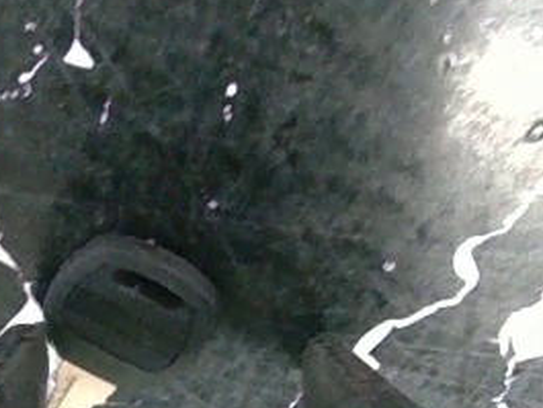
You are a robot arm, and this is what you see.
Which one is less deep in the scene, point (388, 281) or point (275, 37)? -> Point (275, 37), by the look of it.
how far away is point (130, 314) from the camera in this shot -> Looks like 14.1 centimeters.
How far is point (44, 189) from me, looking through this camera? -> Close to 13.6 centimeters.
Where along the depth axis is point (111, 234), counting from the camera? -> Its depth is about 14.0 centimeters.
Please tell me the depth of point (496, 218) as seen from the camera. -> Somewhere near 13.6 centimeters.
